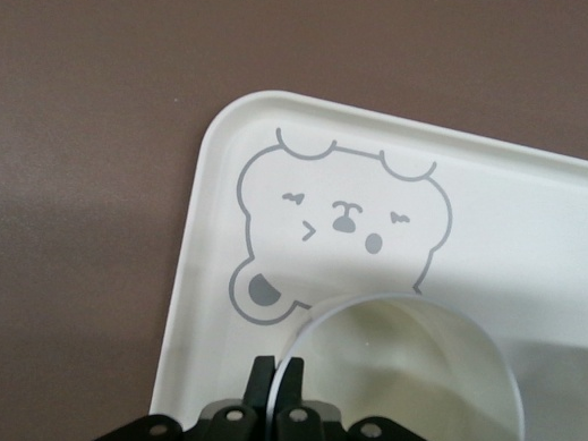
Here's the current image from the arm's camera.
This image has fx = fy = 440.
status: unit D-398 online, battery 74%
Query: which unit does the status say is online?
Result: D-398
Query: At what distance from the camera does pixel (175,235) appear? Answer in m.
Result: 0.199 meters.
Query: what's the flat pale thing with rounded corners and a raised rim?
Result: it's a white tray with a grey cartoon printed on it.
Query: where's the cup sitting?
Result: the cup is on the tray, next to the bear drawing.
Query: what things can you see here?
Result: a white tray with a bear drawing, a white cup, black gripper fingers, a brown surface
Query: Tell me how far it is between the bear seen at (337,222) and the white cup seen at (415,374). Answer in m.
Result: 0.077 meters.
